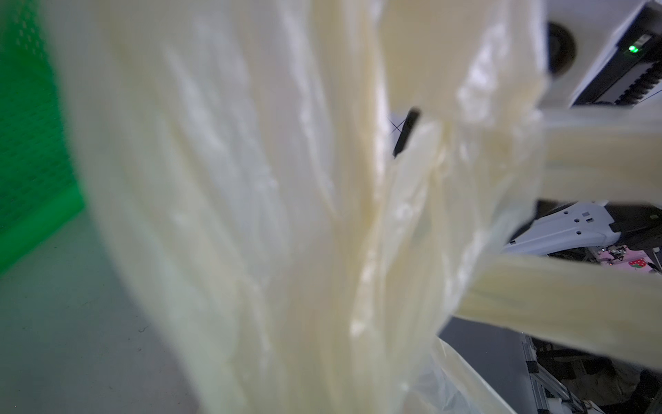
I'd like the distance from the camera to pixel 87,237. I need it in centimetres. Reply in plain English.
The distance from the camera to pixel 87,237 is 23.9 centimetres.
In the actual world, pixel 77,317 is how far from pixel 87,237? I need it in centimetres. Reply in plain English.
The 3D distance between pixel 77,317 and pixel 87,237 comes to 7.3 centimetres.
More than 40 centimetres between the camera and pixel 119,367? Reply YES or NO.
NO
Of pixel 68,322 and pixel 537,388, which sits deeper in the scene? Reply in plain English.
In terms of distance to the camera, between pixel 68,322 and pixel 537,388 the larger belongs to pixel 537,388.
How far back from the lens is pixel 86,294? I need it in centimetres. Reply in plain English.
Relative to the camera, pixel 86,294 sits at a depth of 22.1 centimetres.
